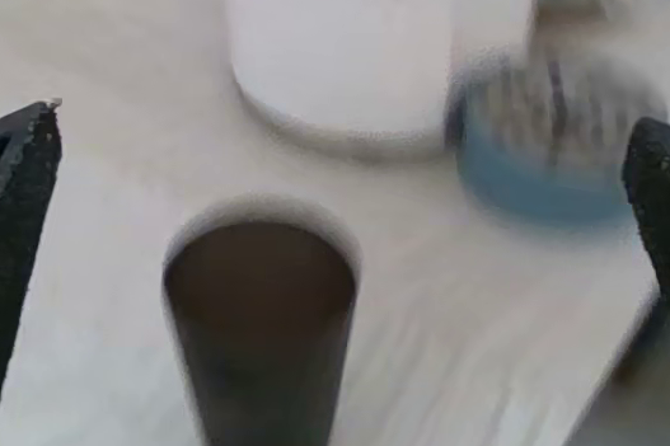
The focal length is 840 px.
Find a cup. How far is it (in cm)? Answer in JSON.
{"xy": [262, 263], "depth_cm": 36.8}
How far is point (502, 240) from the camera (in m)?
0.54
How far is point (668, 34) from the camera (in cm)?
73.1
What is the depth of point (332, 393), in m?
0.37
